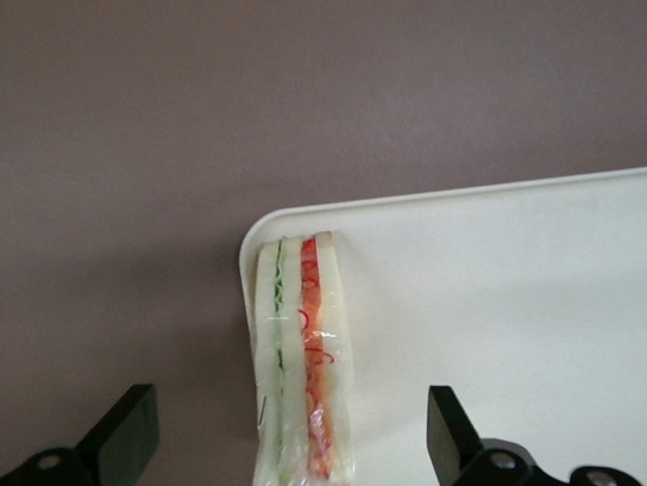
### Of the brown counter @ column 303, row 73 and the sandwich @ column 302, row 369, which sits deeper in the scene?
The brown counter

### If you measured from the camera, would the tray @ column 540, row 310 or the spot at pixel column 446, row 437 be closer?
The spot at pixel column 446, row 437

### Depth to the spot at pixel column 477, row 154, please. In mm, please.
288 mm

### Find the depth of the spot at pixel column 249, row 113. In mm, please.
289 mm

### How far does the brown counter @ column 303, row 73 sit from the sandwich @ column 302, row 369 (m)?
0.176 m

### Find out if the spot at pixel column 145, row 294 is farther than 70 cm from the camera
No

